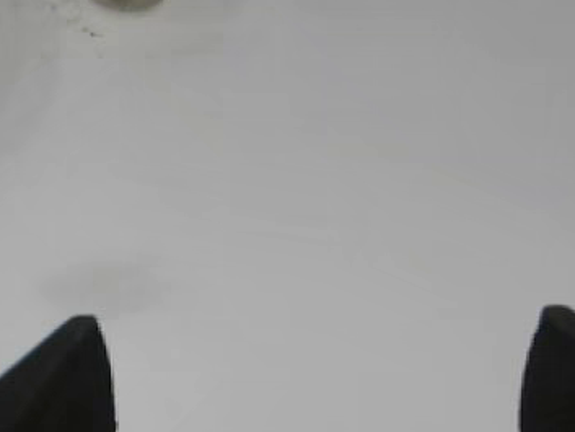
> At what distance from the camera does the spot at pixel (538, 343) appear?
It's roughly 112 millimeters from the lens.
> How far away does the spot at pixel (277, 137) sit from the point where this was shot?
Roughly 409 millimeters from the viewpoint.
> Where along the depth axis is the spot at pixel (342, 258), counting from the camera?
About 371 millimeters from the camera.
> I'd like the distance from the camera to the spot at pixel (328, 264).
I'd estimate 369 millimeters.
